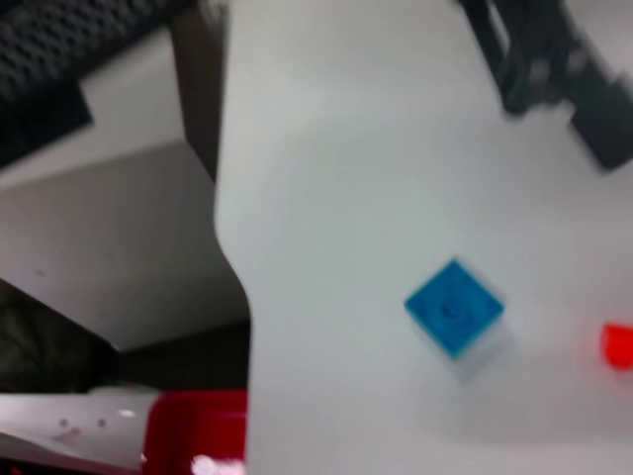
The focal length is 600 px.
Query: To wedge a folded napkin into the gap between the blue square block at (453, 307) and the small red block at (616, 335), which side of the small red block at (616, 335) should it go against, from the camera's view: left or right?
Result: Left.
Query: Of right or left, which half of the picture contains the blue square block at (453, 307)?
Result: Right.
